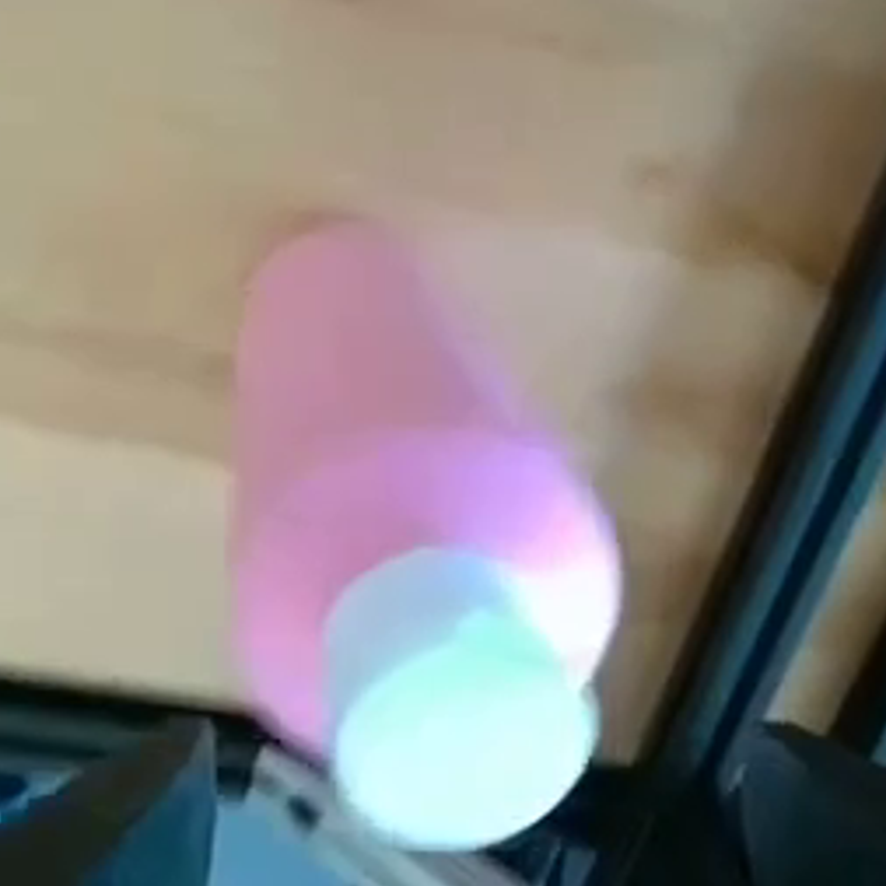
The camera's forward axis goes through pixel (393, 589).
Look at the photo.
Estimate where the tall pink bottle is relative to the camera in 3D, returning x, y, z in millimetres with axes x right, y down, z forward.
(5, -3, 130)
